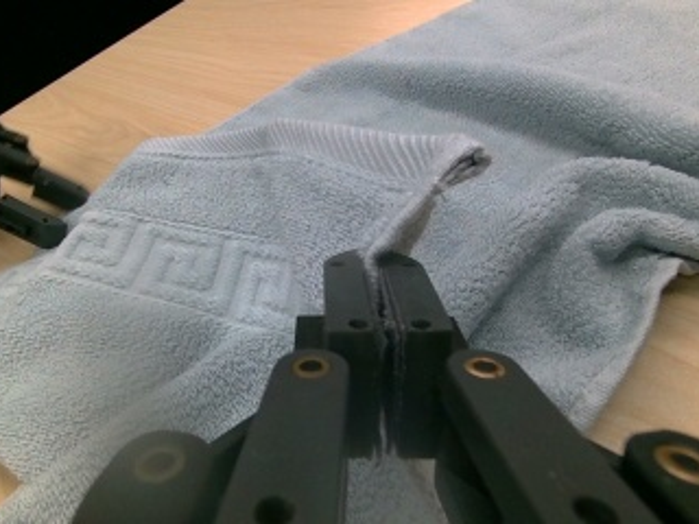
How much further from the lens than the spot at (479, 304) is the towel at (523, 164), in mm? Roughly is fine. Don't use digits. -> Sixty-five millimetres.
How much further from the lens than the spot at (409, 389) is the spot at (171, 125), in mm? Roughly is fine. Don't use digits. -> Three hundred five millimetres.
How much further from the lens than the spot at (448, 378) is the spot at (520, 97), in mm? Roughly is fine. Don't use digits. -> One hundred seventy-nine millimetres.
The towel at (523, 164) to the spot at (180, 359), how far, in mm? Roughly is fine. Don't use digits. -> One hundred ninety-one millimetres.
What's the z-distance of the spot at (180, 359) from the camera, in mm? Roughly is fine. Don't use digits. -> Two hundred fourteen millimetres.
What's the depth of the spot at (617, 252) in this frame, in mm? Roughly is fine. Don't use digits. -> One hundred ninety-two millimetres.
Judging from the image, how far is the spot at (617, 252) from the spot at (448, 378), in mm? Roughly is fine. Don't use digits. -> One hundred fifty-one millimetres.
